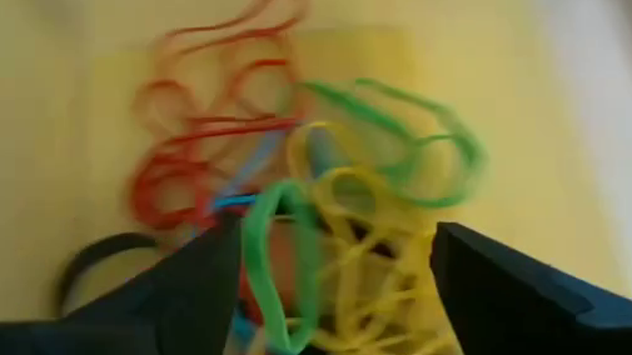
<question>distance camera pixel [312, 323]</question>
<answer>6.0 inches</answer>
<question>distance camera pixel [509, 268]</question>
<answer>3.0 inches</answer>
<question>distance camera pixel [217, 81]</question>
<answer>7.4 inches</answer>
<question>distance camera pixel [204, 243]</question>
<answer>3.5 inches</answer>
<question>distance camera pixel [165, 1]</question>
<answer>7.8 inches</answer>
